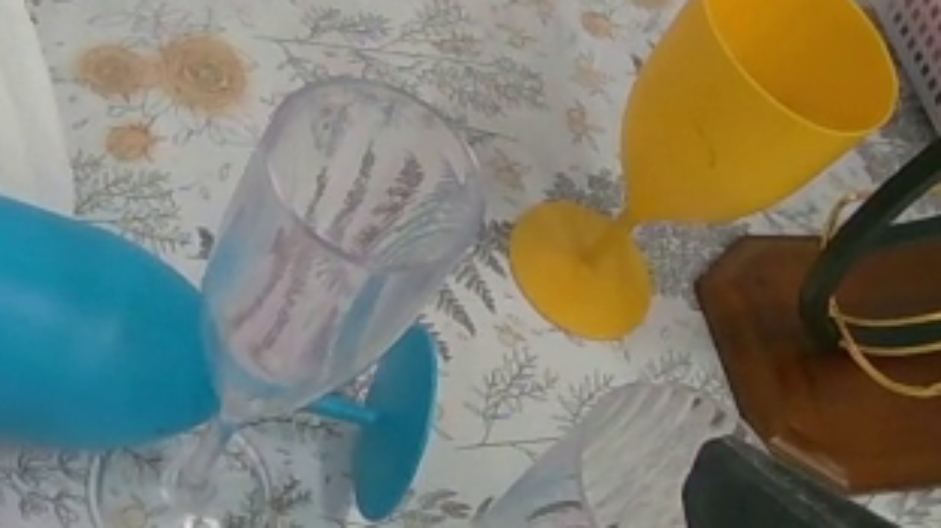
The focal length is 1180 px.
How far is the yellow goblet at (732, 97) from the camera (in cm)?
49.6
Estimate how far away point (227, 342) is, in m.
0.29
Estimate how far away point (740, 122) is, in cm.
40.9
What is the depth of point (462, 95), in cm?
58.6
